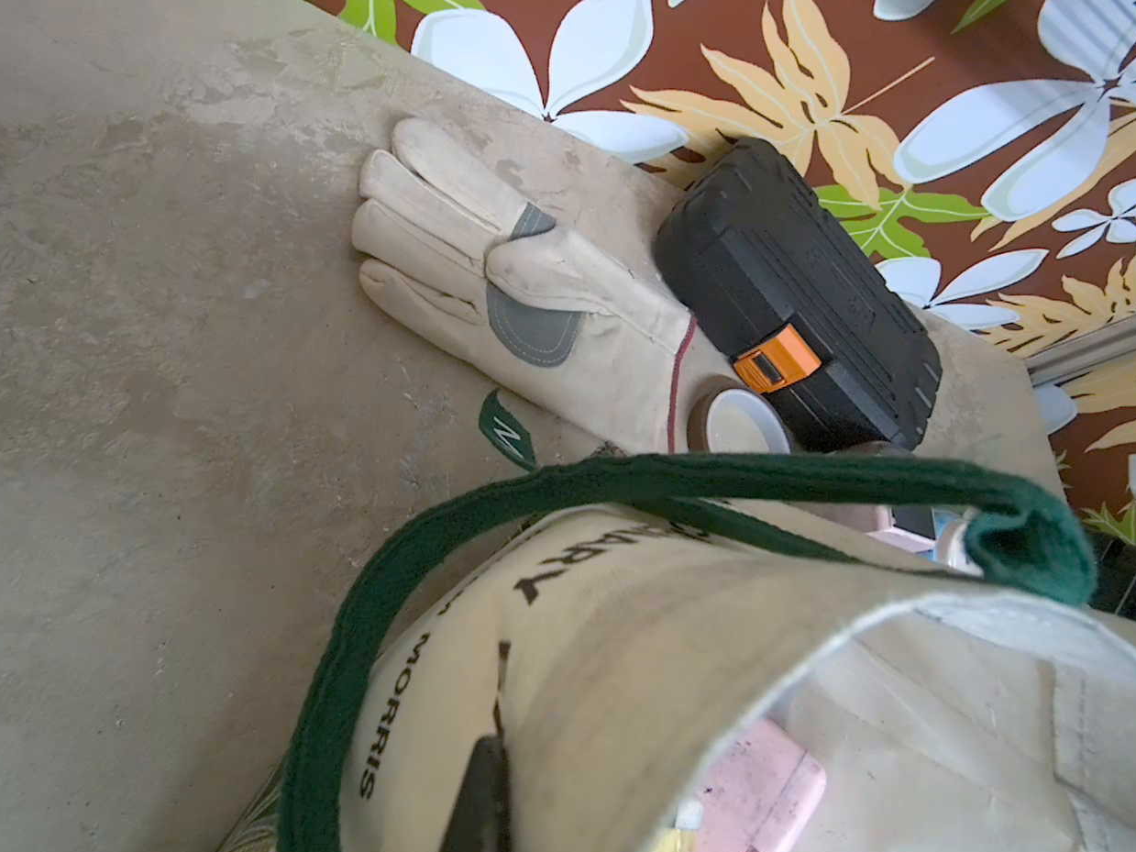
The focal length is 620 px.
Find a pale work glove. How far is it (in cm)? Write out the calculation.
Position in the image: (490, 277)
Edge pixels: (361, 183), (676, 411)
Apparent size = sqrt((676 - 361)^2 + (411 - 183)^2) = 389 px
True size: about 24.5 cm
Depth = focal length * true size / apparent size = 620 * 24.5 / 389 = 39.0 cm
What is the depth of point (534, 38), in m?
0.435
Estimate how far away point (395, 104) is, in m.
0.405
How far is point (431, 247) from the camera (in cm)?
36.8
